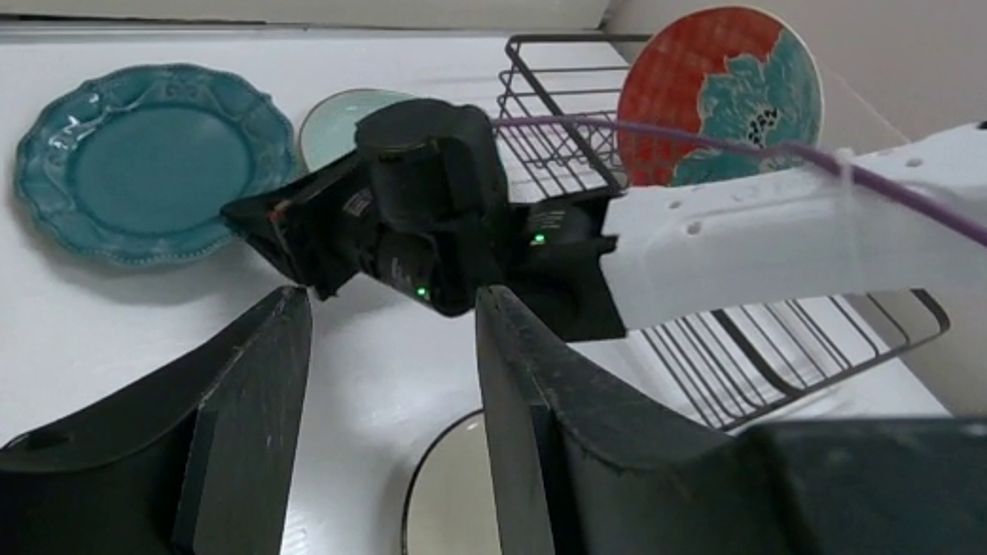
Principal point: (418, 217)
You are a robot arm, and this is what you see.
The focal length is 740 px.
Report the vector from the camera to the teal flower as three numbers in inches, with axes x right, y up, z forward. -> [12.4, 4.1, 26.3]
